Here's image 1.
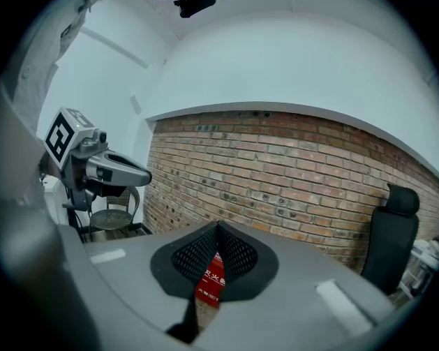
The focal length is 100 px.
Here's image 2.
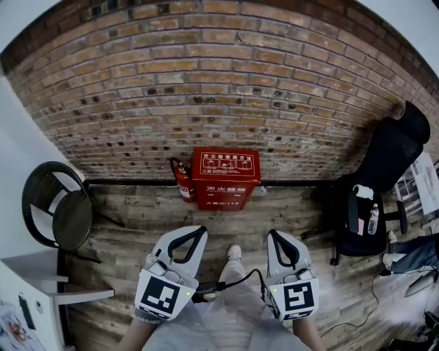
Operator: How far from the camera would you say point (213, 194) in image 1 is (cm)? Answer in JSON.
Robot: {"estimate_cm": 74.5}
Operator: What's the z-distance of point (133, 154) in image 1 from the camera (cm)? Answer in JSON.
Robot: {"estimate_cm": 99.0}
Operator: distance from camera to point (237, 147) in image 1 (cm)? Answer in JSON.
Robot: {"estimate_cm": 68.0}
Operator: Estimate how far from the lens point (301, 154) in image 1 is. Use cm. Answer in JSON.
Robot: {"estimate_cm": 51.1}
